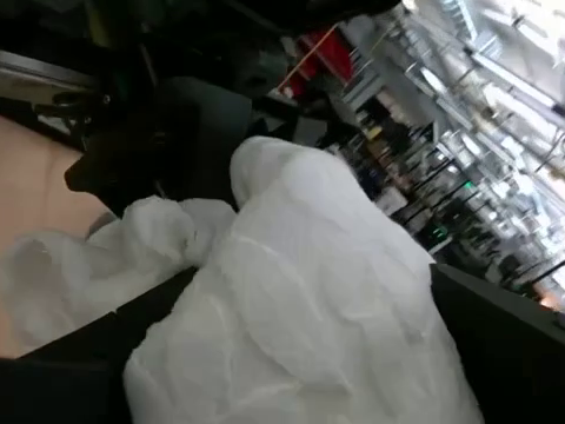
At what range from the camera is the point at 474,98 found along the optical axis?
4.24 meters

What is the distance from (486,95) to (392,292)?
190.37 inches

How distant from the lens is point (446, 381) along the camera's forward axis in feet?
0.25

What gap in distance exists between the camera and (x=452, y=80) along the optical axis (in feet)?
14.27

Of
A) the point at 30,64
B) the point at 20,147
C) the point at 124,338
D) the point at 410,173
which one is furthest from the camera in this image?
the point at 410,173

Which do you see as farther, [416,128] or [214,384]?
[416,128]

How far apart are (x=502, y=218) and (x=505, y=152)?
2.344 feet

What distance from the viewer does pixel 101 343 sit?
61 millimetres

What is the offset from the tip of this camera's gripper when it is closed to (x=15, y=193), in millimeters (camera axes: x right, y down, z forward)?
(-297, -39, 296)

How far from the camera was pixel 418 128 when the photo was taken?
13.738ft

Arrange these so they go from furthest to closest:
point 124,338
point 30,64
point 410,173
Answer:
1. point 410,173
2. point 30,64
3. point 124,338

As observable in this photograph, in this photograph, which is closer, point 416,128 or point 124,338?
point 124,338

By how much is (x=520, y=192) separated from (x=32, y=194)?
455.0 cm

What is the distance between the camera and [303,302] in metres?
0.07

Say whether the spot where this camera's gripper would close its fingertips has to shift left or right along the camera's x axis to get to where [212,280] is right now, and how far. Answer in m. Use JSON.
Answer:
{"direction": "left", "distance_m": 0.023}

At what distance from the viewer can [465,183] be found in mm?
4136

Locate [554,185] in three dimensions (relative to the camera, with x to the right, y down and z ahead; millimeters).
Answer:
(2759, -268, 3855)

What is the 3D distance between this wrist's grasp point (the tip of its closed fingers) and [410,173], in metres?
4.26

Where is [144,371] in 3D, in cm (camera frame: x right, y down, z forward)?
(-2.4, 2.7, 6.5)

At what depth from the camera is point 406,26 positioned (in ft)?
15.08

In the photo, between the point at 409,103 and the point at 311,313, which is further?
the point at 409,103

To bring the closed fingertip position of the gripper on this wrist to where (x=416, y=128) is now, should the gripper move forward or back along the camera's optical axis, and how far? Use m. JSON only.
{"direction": "forward", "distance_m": 4.090}

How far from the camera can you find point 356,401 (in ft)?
0.23

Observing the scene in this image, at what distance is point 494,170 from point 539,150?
446 mm

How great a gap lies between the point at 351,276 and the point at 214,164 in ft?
0.17

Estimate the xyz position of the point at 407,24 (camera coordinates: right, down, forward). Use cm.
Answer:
(150.6, -225.5, 458.4)
